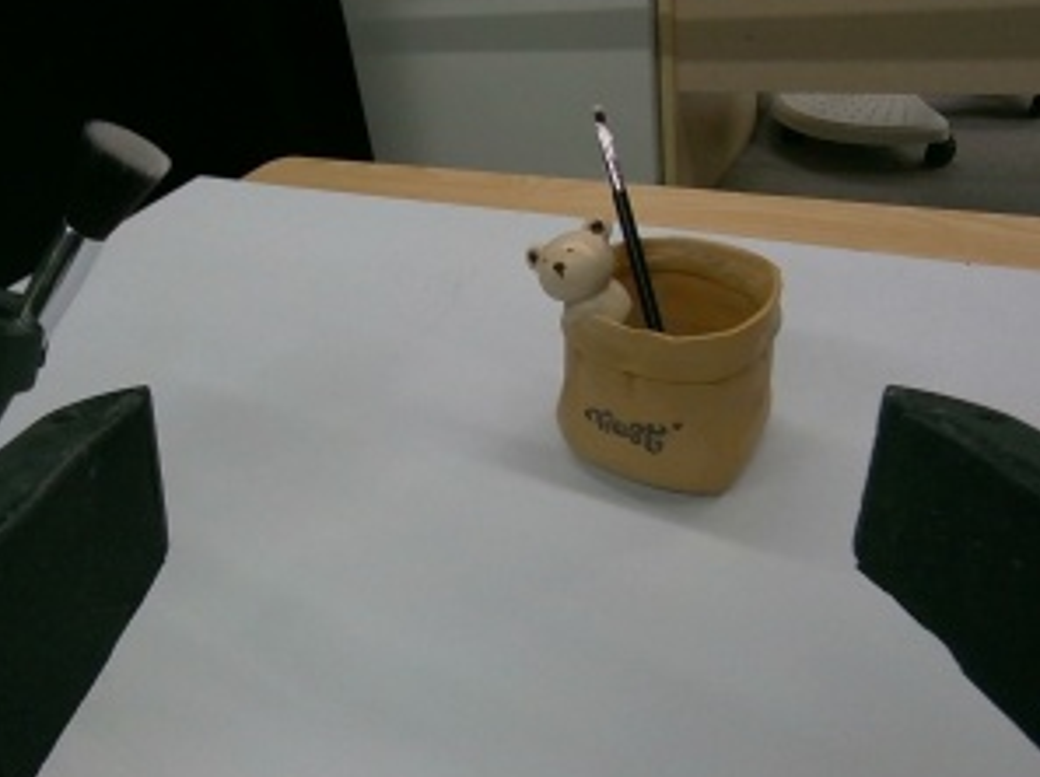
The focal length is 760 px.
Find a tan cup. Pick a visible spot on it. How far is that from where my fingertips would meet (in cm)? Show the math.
Where the fingertips would meet: at (499, 411), depth ~ 11.2 cm
Tan cup: at (667, 393), depth ~ 26.5 cm
Ahead = object depth - fingertip depth = 26.5 - 11.2 = 15.3 cm
Right of the fingertips ~ 7.0 cm
Down from the fingertips ~ 0.3 cm
Distance = sqrt(ahead**2 + right**2 + down**2) = sqrt(15.3**2 + 7.0**2 + 0.3**2) = 16.8 cm
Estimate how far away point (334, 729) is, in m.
0.246
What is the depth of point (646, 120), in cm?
152.7
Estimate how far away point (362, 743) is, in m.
0.239
